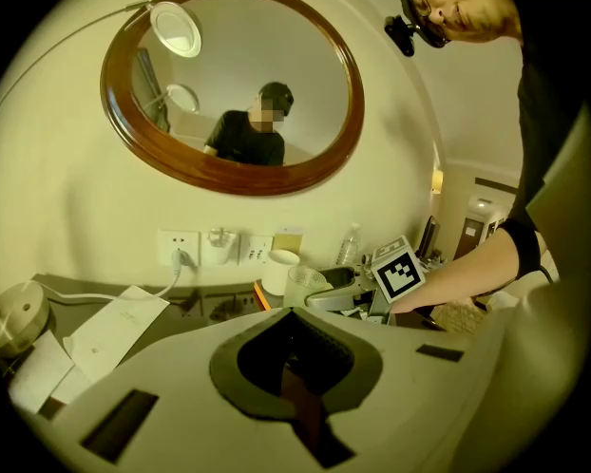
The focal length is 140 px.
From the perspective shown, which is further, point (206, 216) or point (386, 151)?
point (386, 151)

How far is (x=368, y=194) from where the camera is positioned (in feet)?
1.974

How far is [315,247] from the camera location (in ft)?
1.674

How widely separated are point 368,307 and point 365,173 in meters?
0.541

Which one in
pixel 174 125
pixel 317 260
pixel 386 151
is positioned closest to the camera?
pixel 174 125

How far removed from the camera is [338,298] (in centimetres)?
20.8

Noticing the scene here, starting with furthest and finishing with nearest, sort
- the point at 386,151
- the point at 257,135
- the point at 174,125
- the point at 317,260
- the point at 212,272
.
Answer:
the point at 386,151, the point at 317,260, the point at 212,272, the point at 257,135, the point at 174,125

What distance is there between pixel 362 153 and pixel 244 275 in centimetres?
62.5

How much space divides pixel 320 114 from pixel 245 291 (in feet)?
1.821

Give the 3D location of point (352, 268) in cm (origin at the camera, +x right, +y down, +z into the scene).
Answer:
(11.5, 6.5, 27.8)

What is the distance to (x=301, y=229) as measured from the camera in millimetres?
450

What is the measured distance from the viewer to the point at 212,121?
22.7 centimetres

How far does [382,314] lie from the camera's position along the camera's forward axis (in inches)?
7.92

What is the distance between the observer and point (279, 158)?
12.93 inches

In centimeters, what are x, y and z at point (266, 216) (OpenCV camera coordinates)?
(-7.7, -5.4, 37.3)

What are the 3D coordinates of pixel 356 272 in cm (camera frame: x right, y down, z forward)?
(11.7, 6.8, 25.8)

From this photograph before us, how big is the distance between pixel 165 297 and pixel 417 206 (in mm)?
1844

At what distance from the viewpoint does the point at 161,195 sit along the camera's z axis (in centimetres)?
22.3

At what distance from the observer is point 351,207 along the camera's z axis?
1.820 feet

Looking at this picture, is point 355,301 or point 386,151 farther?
point 386,151

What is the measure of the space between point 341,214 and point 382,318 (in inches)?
15.81

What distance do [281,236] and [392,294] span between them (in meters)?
0.311
